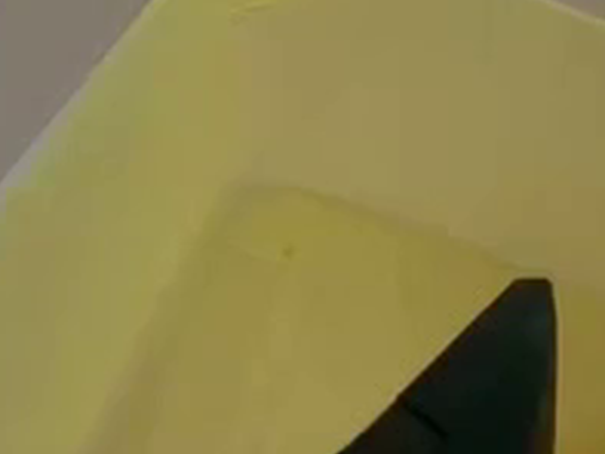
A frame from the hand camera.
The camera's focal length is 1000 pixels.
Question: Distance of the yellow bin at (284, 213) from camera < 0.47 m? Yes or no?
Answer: Yes

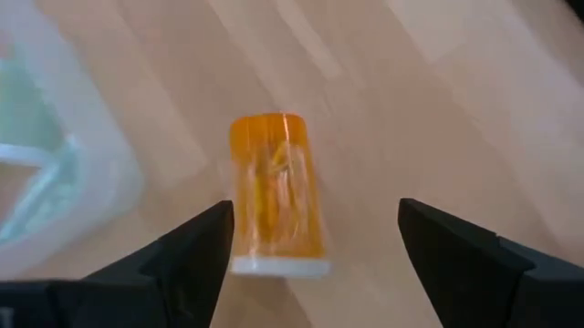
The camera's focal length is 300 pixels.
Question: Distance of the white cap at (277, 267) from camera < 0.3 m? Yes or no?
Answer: Yes

